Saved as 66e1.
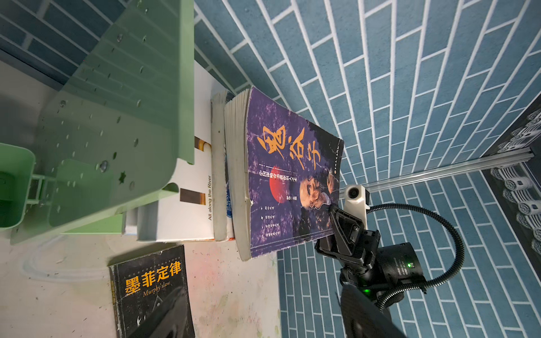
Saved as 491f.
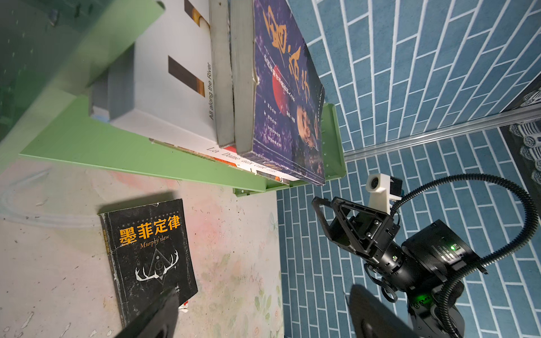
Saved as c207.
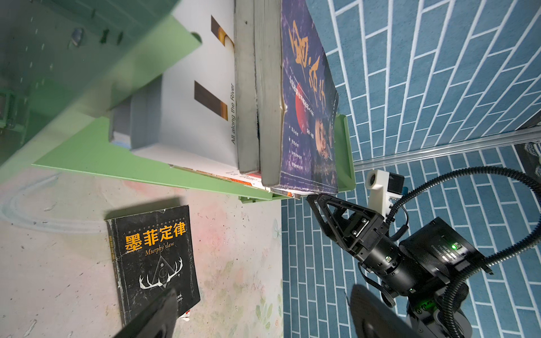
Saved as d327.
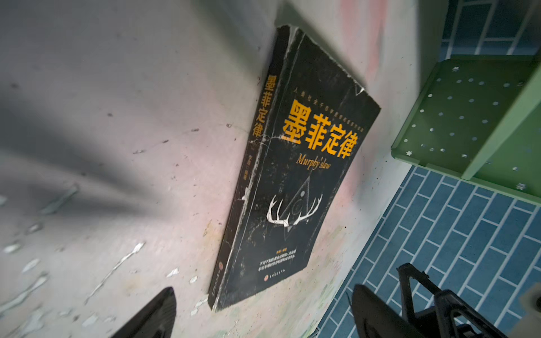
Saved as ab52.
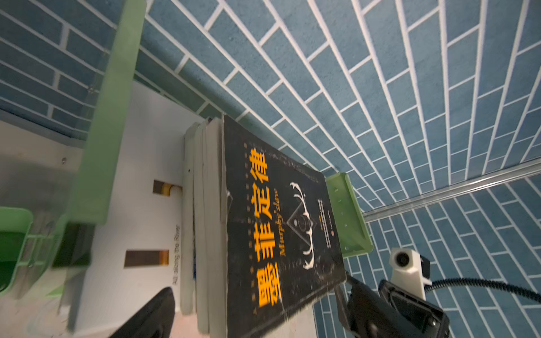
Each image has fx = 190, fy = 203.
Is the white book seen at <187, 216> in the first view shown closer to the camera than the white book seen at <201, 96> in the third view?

No.

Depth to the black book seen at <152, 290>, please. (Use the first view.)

40.1 cm.

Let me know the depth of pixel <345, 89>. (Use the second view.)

50.7 cm.

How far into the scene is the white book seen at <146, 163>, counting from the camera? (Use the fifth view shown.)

15.1 cm.

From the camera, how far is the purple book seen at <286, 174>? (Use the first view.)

23.3 cm.

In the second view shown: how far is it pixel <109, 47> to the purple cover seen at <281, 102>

11.9 cm.

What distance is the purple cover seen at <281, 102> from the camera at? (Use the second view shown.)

16.8 cm.

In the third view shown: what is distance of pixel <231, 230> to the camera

59.2 cm.

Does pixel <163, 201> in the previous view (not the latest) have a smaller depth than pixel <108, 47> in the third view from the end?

No.

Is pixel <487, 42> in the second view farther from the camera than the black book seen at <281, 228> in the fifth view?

Yes.

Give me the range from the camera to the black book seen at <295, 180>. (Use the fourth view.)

17.3 cm.

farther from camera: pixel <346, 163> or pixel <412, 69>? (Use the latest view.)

Pixel <346, 163>.

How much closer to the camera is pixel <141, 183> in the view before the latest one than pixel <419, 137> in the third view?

55.9 cm.

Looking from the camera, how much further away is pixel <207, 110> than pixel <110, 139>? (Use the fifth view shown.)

26.5 cm.

